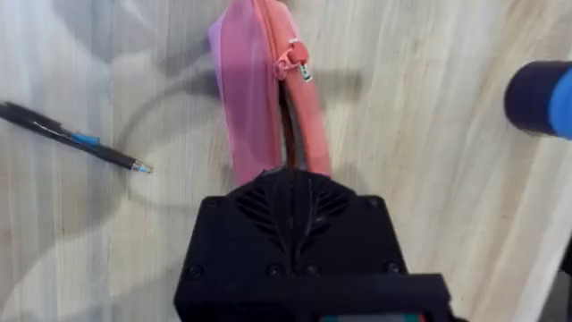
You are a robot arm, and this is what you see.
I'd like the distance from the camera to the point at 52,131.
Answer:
About 30.1 cm
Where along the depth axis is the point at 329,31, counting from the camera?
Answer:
About 31.4 cm
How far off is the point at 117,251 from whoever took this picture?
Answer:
About 34.7 cm
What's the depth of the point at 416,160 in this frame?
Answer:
About 35.9 cm
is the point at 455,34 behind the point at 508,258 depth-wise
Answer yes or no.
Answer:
No
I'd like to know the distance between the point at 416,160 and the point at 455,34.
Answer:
About 13.4 cm
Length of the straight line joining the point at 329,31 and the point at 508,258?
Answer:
About 35.5 cm
